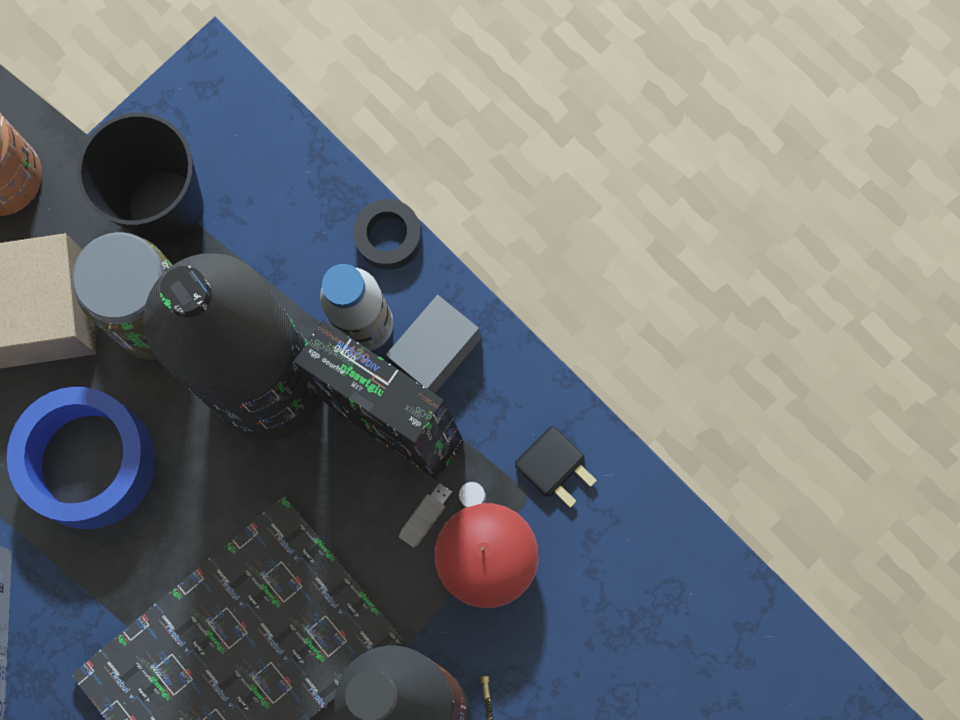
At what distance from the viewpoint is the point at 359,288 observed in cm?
147.8

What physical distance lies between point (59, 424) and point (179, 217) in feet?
0.623

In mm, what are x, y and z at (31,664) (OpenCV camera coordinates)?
(-342, 232, 1568)

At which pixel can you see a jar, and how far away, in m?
(119, 286), 1.485 m

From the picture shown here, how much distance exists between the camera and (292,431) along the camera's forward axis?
62.29 inches

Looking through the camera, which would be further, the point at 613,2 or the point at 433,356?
the point at 613,2

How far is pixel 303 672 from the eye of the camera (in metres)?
1.535

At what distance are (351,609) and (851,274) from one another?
102.5 centimetres

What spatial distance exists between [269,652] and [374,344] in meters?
0.247

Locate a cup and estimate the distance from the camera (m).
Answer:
(142, 177), 1.632 m

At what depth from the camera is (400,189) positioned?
2.435 metres

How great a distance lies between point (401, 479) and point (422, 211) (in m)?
0.891

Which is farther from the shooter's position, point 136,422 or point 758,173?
point 758,173

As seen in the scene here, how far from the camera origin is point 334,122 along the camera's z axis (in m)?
2.458

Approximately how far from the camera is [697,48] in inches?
96.23

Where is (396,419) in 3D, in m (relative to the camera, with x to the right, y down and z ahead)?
(-0.057, 0.041, 1.414)

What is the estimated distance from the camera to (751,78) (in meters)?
2.432

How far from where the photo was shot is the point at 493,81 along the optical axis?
245.4 cm

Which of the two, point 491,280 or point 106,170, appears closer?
point 106,170
